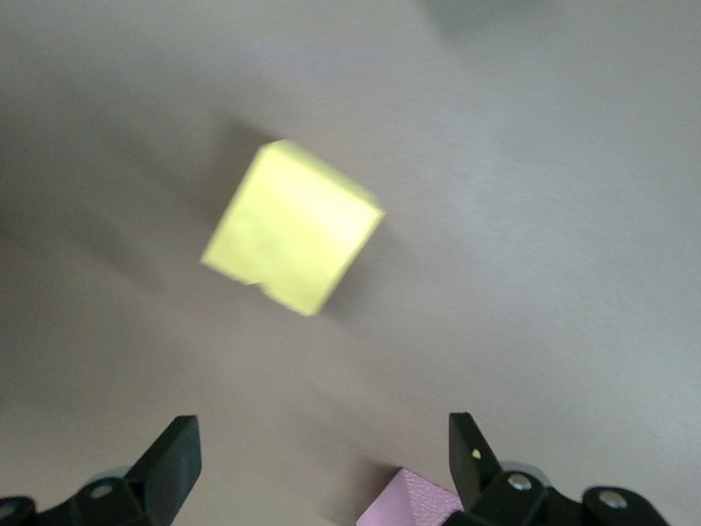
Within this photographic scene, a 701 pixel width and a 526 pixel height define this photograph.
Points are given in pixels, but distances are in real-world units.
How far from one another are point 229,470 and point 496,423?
195 mm

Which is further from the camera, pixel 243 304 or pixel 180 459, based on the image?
pixel 243 304

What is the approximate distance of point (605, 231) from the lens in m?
0.264

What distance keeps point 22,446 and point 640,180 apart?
0.438 metres

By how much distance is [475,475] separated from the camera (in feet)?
0.377

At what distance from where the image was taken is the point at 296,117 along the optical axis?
0.233 m

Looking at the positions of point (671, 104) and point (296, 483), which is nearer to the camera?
point (671, 104)

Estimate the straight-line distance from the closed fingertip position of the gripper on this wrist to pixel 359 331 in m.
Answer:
0.114

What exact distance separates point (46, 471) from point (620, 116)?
439mm

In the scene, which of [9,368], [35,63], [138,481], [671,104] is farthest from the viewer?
[9,368]

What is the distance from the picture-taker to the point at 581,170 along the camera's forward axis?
0.251 m

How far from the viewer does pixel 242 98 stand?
22.7 cm

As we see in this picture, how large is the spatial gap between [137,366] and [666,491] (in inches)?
16.10

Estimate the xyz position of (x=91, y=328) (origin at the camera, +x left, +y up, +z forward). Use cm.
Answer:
(16.4, -4.0, 26.4)

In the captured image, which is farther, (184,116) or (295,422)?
(295,422)

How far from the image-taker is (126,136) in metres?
0.229

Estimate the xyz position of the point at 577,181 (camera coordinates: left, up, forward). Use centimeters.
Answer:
(-13.5, 5.0, 25.3)

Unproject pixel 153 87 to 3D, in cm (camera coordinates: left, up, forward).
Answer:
(10.5, 9.4, 22.2)

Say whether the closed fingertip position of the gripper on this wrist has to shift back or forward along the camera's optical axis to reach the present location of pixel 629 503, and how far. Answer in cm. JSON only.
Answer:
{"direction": "back", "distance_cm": 7.1}

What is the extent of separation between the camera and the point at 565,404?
30.2 cm

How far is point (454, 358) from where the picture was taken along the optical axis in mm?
286

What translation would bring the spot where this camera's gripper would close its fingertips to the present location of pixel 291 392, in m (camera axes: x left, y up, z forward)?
(0.031, -0.027, 0.122)

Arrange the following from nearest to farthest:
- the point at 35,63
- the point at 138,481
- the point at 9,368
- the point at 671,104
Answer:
the point at 138,481 < the point at 35,63 < the point at 671,104 < the point at 9,368

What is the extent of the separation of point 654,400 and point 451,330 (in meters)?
0.166

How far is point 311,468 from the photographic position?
30.6cm

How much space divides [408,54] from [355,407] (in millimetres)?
223

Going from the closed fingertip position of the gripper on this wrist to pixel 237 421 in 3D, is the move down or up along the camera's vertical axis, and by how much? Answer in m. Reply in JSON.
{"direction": "down", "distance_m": 0.048}
